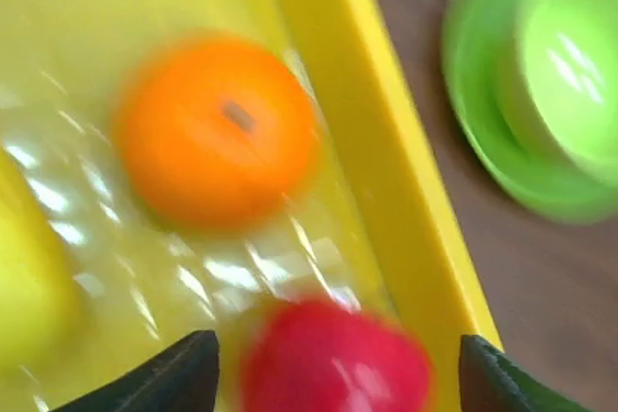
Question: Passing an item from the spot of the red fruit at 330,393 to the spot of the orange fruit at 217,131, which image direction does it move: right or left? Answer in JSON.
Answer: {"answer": "left"}

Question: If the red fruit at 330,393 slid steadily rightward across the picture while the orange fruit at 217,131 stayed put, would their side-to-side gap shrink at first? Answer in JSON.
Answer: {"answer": "no"}

